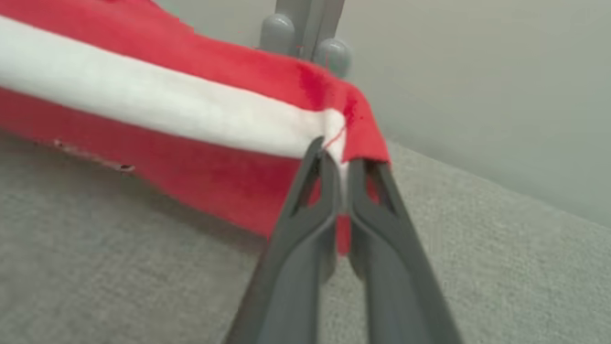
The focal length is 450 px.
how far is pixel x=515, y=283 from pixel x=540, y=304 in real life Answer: 1.1 cm.
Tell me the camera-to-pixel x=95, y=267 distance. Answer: 15.0 cm.
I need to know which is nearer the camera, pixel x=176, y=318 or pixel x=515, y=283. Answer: Pixel x=176, y=318.
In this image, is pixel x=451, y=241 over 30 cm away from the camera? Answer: No.
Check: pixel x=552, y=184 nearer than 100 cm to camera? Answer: Yes.
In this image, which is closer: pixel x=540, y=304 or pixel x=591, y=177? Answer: Pixel x=540, y=304.
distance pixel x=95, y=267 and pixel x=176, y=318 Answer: 3.1 cm.
